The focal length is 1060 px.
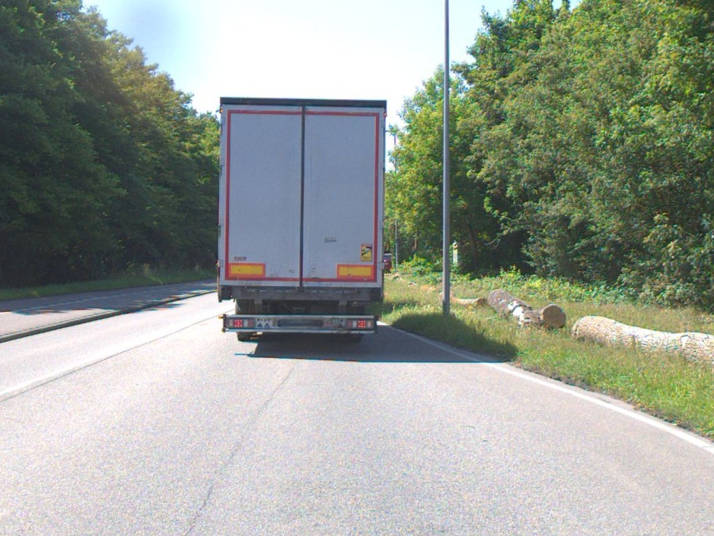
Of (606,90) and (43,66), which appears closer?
(606,90)

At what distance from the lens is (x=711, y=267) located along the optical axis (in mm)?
22470

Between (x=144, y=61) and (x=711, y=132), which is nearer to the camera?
(x=711, y=132)

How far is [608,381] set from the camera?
1223cm

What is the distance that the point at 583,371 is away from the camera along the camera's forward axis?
506 inches

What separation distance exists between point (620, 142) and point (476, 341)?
8523 mm

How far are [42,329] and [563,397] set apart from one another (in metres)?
14.9

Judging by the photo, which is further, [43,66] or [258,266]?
[43,66]

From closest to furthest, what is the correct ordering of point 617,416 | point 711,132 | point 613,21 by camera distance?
point 617,416, point 711,132, point 613,21

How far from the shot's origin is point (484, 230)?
60.9m

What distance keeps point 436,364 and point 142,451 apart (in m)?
7.22

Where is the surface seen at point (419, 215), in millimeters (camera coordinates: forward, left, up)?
(52049, -3079, 2471)

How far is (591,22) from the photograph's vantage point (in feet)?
119

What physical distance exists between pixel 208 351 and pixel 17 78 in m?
26.2

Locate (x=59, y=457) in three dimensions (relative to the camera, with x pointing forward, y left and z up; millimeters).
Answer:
(8131, 2298, -1393)

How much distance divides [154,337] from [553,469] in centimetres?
1297

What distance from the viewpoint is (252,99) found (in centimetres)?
1565

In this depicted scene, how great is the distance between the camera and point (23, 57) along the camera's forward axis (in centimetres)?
4294

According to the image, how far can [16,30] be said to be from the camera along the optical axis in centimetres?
4004

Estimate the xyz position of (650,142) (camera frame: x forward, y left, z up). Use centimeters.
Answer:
(2576, -713, 290)

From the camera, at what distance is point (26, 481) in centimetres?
721

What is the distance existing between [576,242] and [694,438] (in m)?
30.3

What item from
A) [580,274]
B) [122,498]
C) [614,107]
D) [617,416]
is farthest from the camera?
[580,274]
